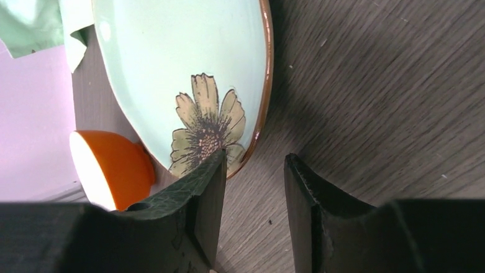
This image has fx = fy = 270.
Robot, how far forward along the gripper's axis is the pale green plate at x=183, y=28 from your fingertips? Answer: 8.0 cm
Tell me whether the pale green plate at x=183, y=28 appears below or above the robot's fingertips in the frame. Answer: Above
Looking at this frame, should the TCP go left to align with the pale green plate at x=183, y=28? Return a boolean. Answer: True
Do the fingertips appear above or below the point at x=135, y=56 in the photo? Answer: Below
